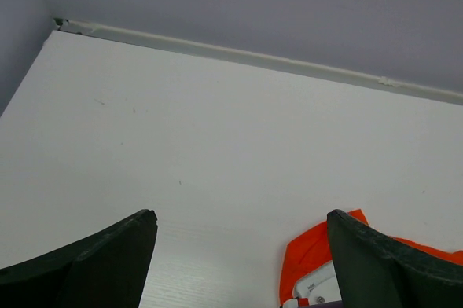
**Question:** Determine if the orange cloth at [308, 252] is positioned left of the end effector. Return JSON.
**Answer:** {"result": false}

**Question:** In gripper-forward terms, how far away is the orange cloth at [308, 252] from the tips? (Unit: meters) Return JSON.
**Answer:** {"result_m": 0.101}

